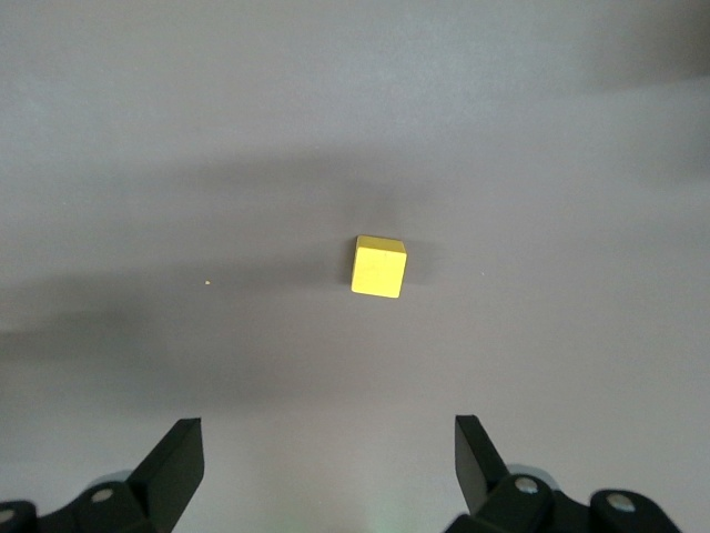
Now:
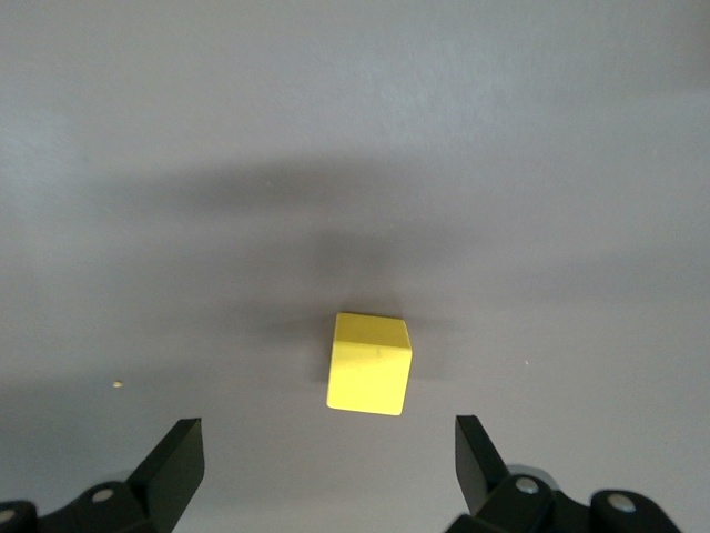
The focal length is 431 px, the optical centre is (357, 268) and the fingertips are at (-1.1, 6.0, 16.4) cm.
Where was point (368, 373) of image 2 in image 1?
[378, 268]
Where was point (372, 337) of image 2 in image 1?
[381, 246]
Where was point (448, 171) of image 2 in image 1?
[434, 144]
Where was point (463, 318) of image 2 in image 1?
[445, 241]
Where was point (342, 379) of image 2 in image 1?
[361, 272]
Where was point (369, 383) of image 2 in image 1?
[379, 275]
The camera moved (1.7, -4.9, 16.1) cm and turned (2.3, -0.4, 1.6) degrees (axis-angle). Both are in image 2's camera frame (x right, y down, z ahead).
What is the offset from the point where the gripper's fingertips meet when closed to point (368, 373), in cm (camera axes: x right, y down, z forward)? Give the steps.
Same point in image 1: (378, 268)
Lens distortion: small
Corrected for the turn = (378, 268) rotated by (-2.3, 0.4, -1.6) degrees = (381, 285)
Parallax in y = 285 - 373 = -88 px
Pixels from centre = 285 - 268 = 17 px
Depth = (focal length × move down - pixels from centre × move ahead) / parallax = (431 × (-4.9) - 17 × 16.1) / (-88) = (-2111.9 - 273.7) / (-88) = -2385.6 / (-88) = 27.1 cm
Right of the camera = (x - centre x) × depth / focal length = (368 - 357) × 27.1 / 431 = 0.7 cm
Down from the camera = (y - centre y) × depth / focal length = (373 - 268) × 27.1 / 431 = 6.6 cm
Offset = (right, down, depth) - fingertips = (0.7, 6.6, 27.1) - (-1.1, 6.0, 16.4) = (1.8, 0.6, 10.7) cm
Between the fingers? no
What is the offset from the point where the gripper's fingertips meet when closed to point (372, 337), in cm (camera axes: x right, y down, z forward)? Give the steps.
Same point in image 1: (381, 246)
Lens distortion: small
Corrected for the turn = (381, 246) rotated by (-2.3, 0.4, -1.6) degrees = (384, 263)
Parallax in y = 263 - 337 = -74 px
Pixels from centre = 263 - 268 = -5 px
Depth = (focal length × move down - pixels from centre × move ahead) / parallax = (431 × (-4.9) - (-5) × 16.1) / (-74) = (-2111.9 - (-80.5)) / (-74) = -2031.4 / (-74) = 27.5 cm
Right of the camera = (x - centre x) × depth / focal length = (372 - 357) × 27.5 / 431 = 1.0 cm
Down from the camera = (y - centre y) × depth / focal length = (337 - 268) × 27.5 / 431 = 4.4 cm
Offset = (right, down, depth) - fingertips = (1.0, 4.4, 27.5) - (-1.1, 6.0, 16.4) = (2.1, -1.6, 11.1) cm
Between the fingers? no
